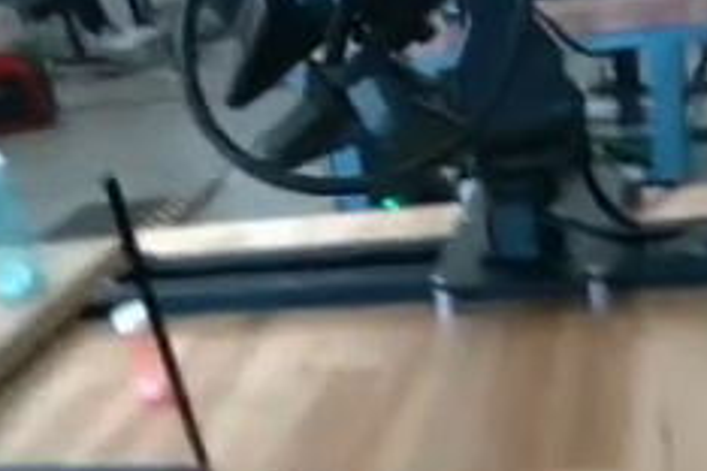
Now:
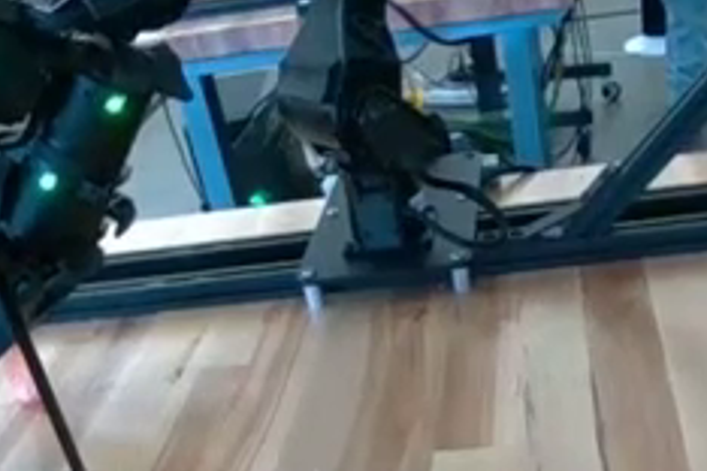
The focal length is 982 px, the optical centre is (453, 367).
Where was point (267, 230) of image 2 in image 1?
[400, 234]
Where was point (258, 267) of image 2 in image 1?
[390, 269]
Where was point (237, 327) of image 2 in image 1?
[366, 331]
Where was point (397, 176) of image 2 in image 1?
[536, 184]
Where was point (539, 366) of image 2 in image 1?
[677, 390]
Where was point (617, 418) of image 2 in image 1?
out of view
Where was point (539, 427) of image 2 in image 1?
[675, 454]
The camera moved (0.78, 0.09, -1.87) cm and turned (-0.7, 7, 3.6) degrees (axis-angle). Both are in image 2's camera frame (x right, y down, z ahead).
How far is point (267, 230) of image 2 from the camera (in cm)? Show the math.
Match in image 1: (400, 234)
Lens distortion: small
With the camera's turn undone = (400, 234) rotated by (0.7, -7, -3.6) degrees = (269, 227)
Shift in y = 227 − 230 = -3 px, too small to triangulate
Depth by eye ≈ 80.3 cm
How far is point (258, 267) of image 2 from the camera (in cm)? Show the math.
Match in image 1: (390, 269)
Lens distortion: small
With the camera's turn undone = (390, 269) rotated by (0.7, -7, -3.6) degrees = (261, 263)
Shift in y = 263 − 267 = -4 px, too small to triangulate
Depth by eye ≈ 73.8 cm
